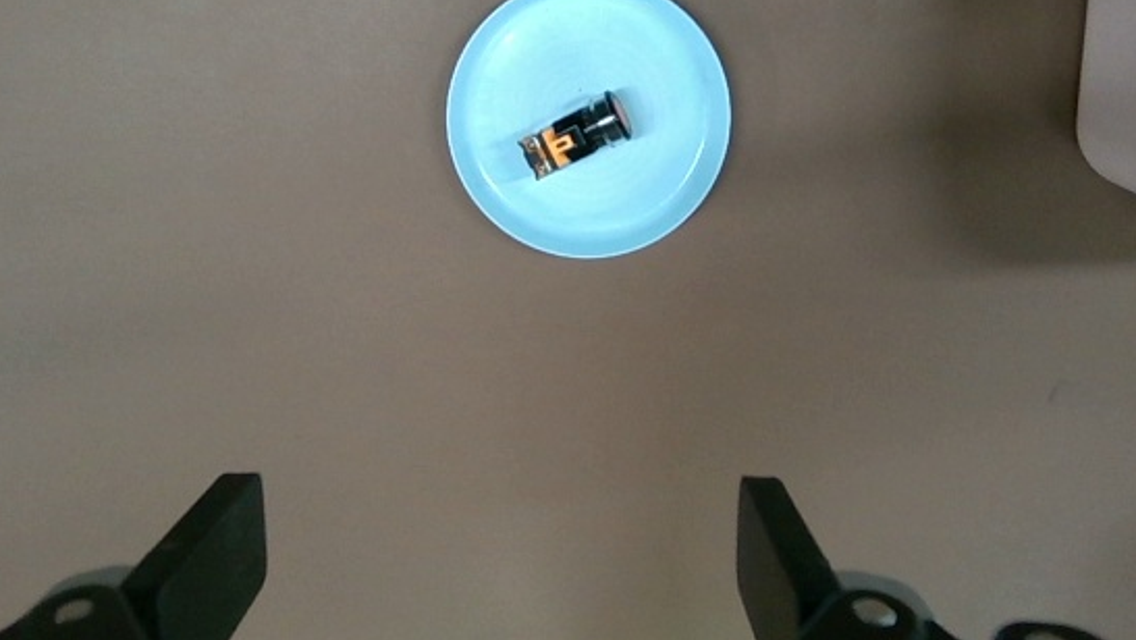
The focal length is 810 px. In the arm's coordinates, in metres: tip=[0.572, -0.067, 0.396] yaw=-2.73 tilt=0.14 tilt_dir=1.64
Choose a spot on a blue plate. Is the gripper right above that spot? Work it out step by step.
Blue plate: at (572, 40)
Spot straight below the gripper: (564, 179)
Offset right in the image ≈ 0.005 m
Offset up in the image ≈ 0.093 m
Image right, in the arm's axes = (cos(yaw), sin(yaw)) = (cos(-2.73), sin(-2.73)) = (-0.916, -0.400)
Image up, in the arm's axes = (-sin(yaw), cos(yaw)) = (0.400, -0.916)
Move = offset right * image right + offset up * image up = 0.005 * (-0.916, -0.400) + 0.093 * (0.400, -0.916) = (0.033, -0.087) m
Target = tip + move = (0.572, -0.067) + (0.033, -0.087) = (0.605, -0.154) m
Distance to move = sqrt(0.033^2 + (-0.087)^2) = 0.093 m
Lined up (within 0.02 m)? 0.093 >= 0.02, so no
